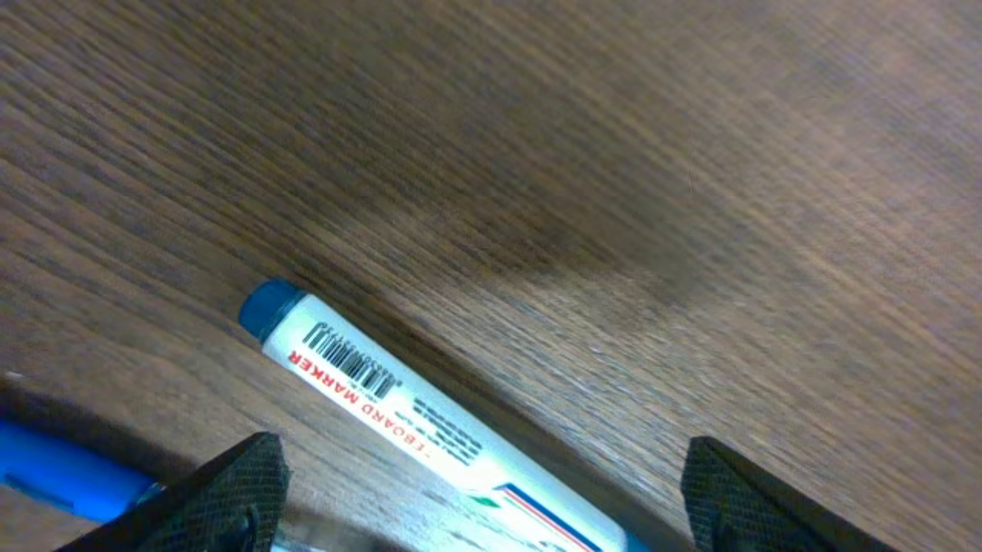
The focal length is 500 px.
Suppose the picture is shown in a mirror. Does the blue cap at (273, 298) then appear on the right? Yes.
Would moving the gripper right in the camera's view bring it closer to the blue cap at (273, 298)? No.
